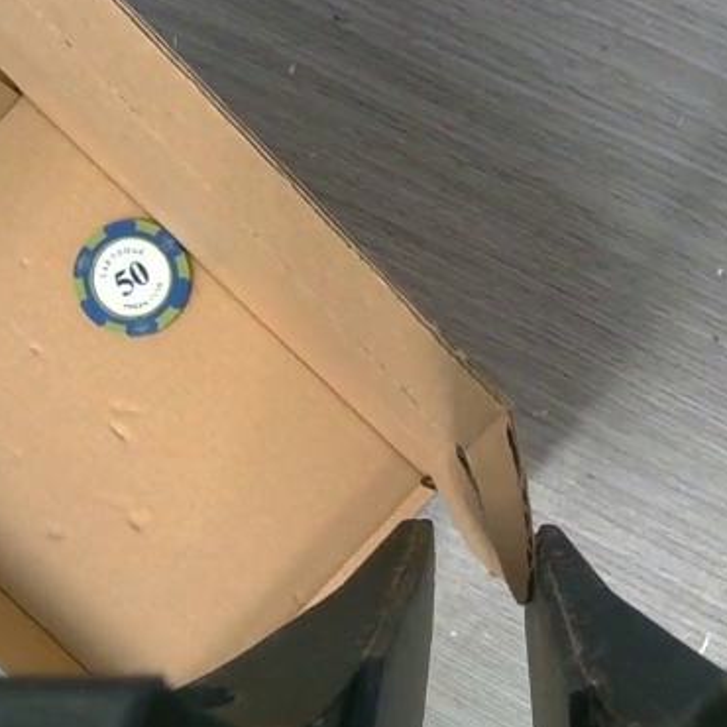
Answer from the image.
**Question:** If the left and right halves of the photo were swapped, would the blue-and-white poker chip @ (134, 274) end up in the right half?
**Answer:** Yes

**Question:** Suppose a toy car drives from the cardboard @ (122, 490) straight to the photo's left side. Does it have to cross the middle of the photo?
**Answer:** No

